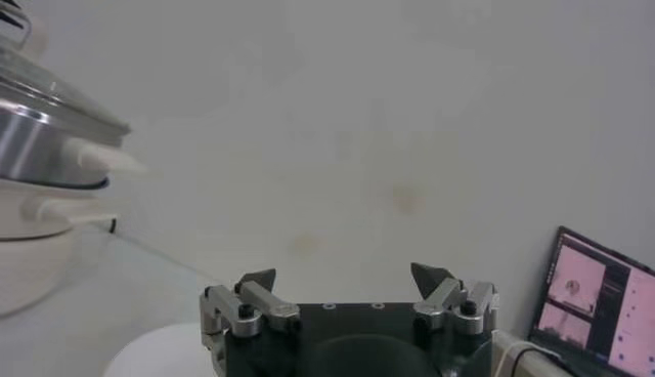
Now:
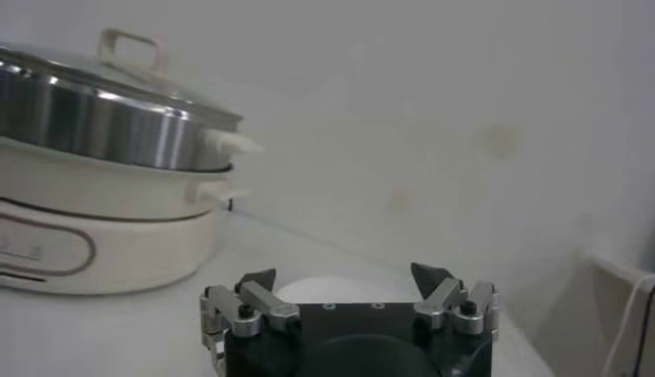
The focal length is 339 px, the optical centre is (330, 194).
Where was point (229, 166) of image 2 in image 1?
[102, 183]
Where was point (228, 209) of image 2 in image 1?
[109, 231]
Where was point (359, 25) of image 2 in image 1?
[287, 65]
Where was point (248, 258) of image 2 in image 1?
[115, 292]
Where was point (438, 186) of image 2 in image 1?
[343, 235]
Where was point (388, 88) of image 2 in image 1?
[306, 131]
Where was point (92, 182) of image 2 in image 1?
out of view
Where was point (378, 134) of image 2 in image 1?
[290, 174]
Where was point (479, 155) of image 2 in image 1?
[385, 209]
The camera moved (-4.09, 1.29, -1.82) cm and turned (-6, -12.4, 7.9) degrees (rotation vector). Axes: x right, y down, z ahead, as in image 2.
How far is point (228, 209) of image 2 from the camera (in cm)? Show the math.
In image 1: (109, 231)
Lens distortion: small
With the camera's turn undone = (109, 231) rotated by (6, 12.4, -7.9) degrees = (207, 215)
Disparity in x = 207 - 228 = -21 px
Pixels from centre = 207 - 330 = -123 px
Depth = (focal length · move right - pixels from centre · move ahead) / disparity = (339 · (-4.09) - (-123) · (-1.82)) / (-21) = (-1386.51 - 223.86) / (-21) = -1610.37 / (-21) = 76.7 cm
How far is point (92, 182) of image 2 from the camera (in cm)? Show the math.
In image 1: out of view, so can't triangulate
Depth by eye ≈ 31.6 cm
